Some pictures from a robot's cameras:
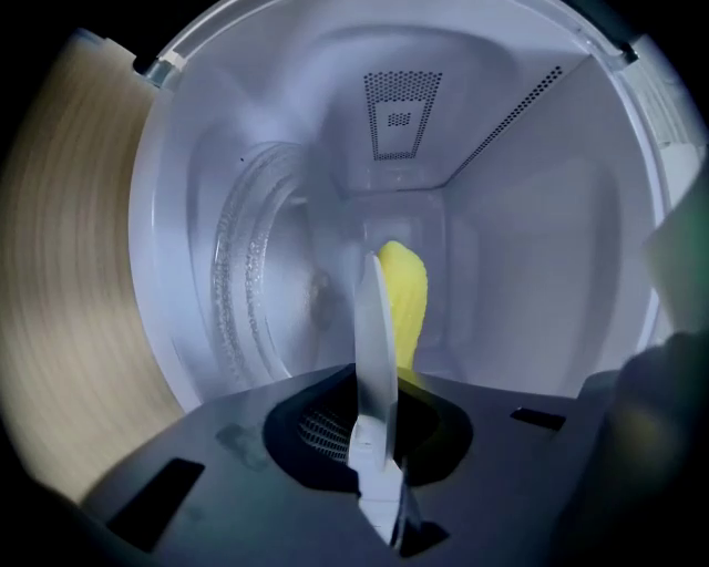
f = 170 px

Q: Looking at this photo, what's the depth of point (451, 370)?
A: Approximately 230mm
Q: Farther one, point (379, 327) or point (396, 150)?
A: Point (396, 150)
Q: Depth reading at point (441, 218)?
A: Approximately 255mm
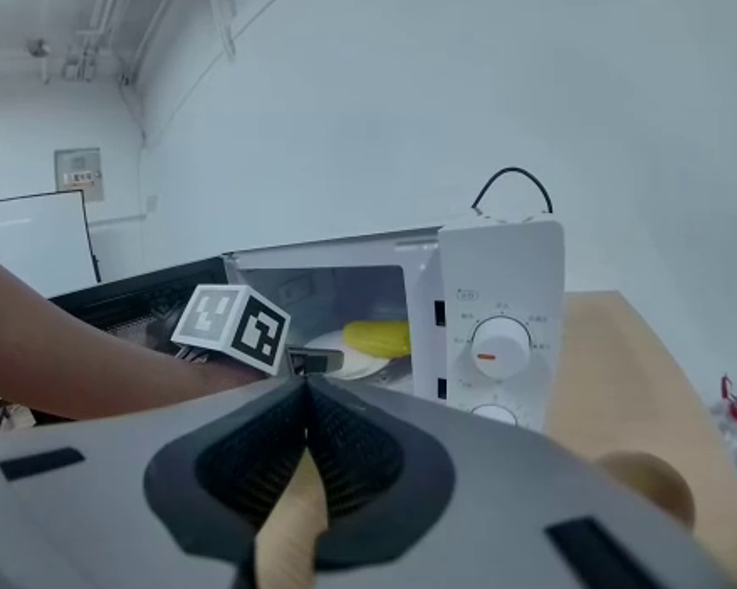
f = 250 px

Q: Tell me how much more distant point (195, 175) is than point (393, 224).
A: Approximately 420mm
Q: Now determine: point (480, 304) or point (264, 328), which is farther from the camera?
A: Point (264, 328)
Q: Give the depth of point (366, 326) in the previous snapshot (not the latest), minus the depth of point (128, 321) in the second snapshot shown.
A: -150mm
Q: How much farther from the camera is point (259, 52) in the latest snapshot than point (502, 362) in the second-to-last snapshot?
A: 577mm
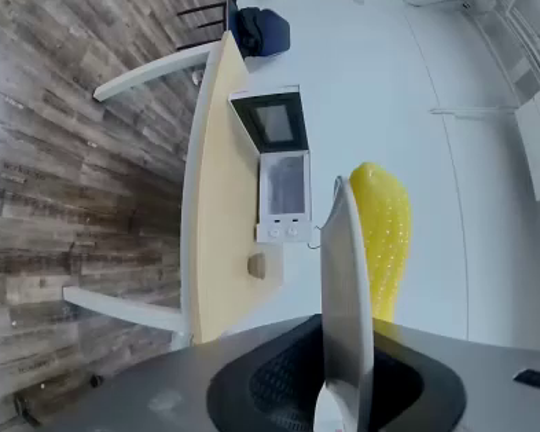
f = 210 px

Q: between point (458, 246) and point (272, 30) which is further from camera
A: Point (272, 30)
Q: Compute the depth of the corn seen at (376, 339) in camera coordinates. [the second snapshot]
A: Approximately 360mm
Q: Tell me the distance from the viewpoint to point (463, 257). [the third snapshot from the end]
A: Approximately 223mm
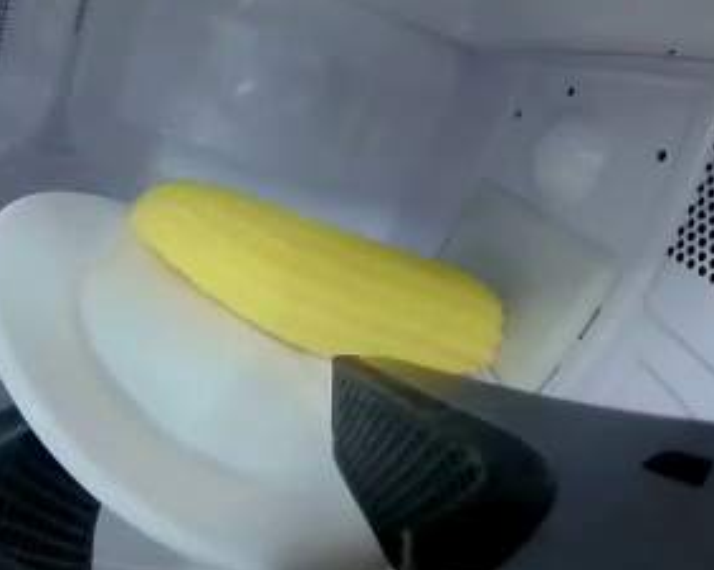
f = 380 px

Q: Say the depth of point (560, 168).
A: Approximately 185mm
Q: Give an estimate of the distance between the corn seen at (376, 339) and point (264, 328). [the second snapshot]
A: Approximately 179mm
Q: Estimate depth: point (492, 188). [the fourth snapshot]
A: Approximately 230mm
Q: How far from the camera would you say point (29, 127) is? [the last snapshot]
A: Approximately 171mm
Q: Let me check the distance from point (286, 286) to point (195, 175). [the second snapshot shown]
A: Approximately 1330mm
